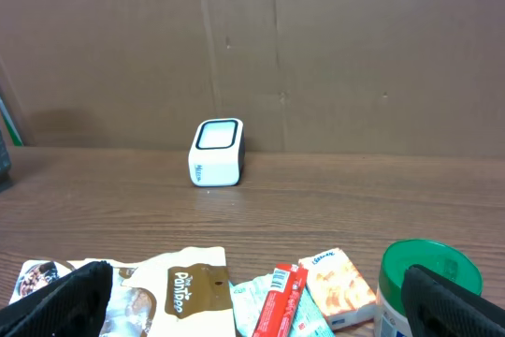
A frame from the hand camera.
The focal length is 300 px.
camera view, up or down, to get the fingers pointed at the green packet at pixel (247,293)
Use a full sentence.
Pointing the TCP at the green packet at pixel (247,293) means moving it in the image down.
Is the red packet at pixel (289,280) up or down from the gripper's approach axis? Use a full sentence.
To aim directly at the red packet at pixel (289,280), the end effector must shift, in its own frame, down.
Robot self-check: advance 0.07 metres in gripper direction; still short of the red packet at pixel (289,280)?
yes
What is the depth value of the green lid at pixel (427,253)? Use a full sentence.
Along the camera's viewing axis, the green lid at pixel (427,253) is 0.231 metres out.
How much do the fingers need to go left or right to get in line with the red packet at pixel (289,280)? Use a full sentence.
Centering the tool tip on the red packet at pixel (289,280) calls for a sideways translation of 0.029 metres to the right.
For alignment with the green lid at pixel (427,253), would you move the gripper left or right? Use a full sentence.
The side of the gripper that the green lid at pixel (427,253) is on is the right.
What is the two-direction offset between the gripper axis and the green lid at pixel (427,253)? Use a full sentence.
Aligning the claw with the green lid at pixel (427,253) in the gripper's own frame takes 0.129 metres to the right and 0.085 metres down.
